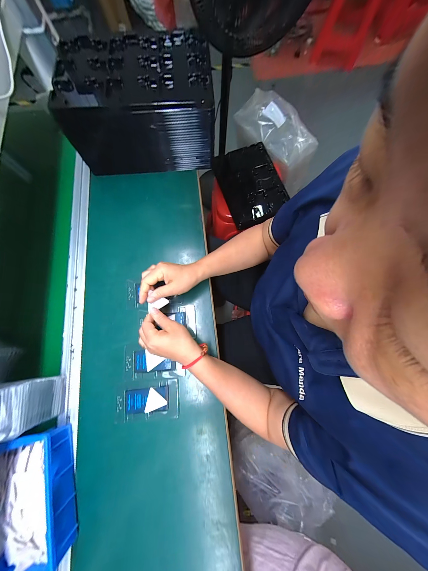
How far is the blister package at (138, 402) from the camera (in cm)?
39.1
